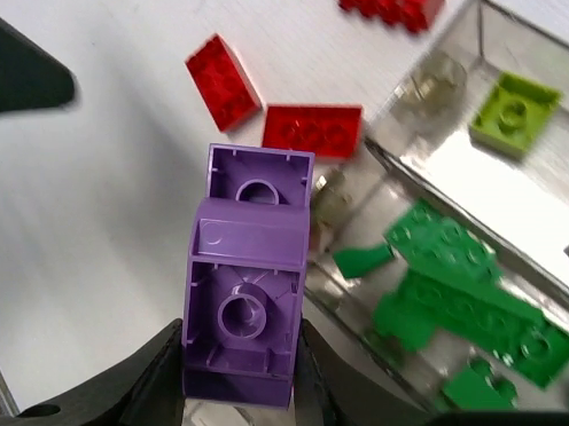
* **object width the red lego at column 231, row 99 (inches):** 1.3
